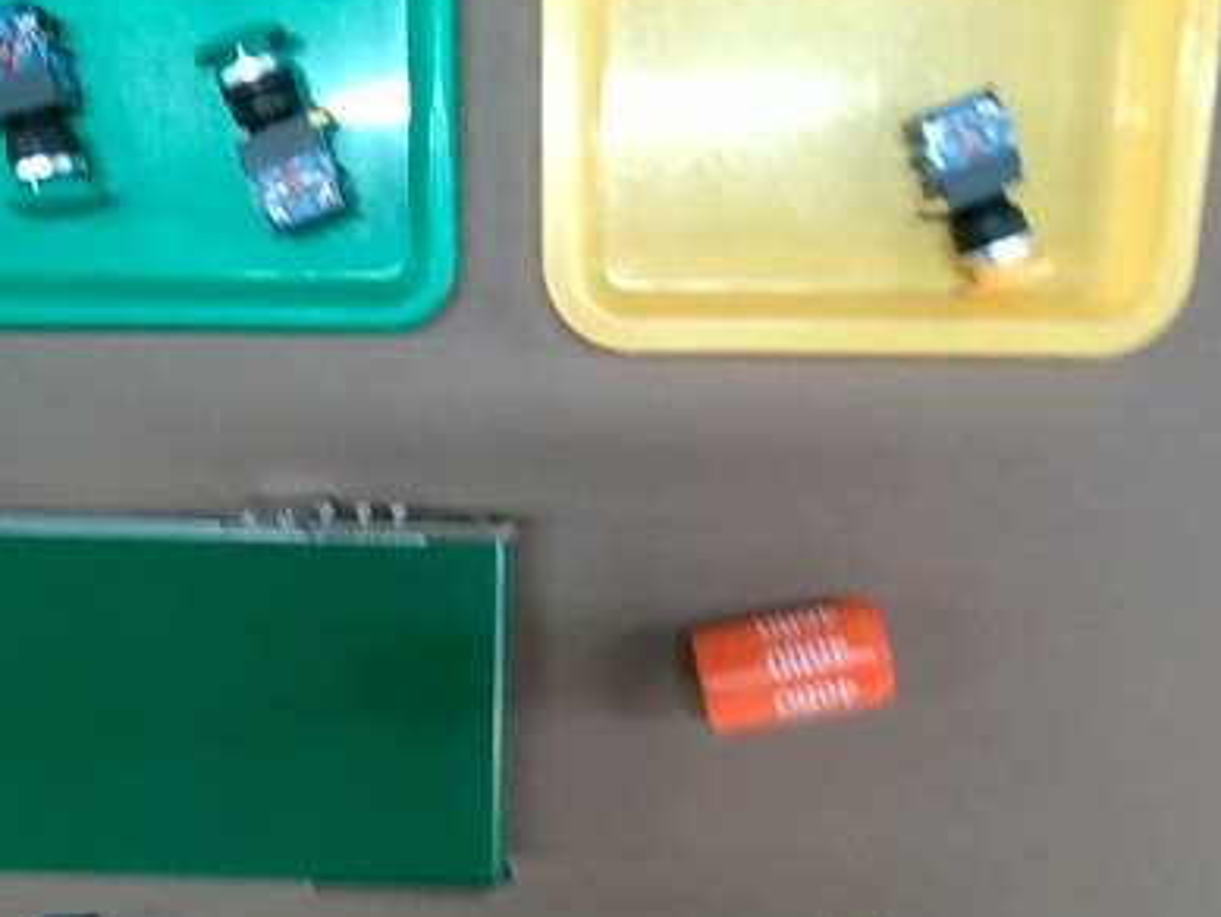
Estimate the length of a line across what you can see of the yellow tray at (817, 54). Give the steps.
Actual size ≈ 26.5 cm
Endpoints: (544, 54), (1216, 54)
Size in pixels = 1216 - 544 = 672 px
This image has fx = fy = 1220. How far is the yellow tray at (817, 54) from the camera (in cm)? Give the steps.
Depth = focal length × actual size / size in pixels = 1220 × 26.5 / 672 = 48.1 cm
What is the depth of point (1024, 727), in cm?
56.8
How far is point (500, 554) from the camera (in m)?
0.485
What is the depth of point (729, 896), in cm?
59.0
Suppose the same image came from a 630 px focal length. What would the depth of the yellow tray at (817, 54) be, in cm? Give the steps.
Depth = focal length × actual size / size in pixels = 630 × 26.5 / 672 = 24.8 cm
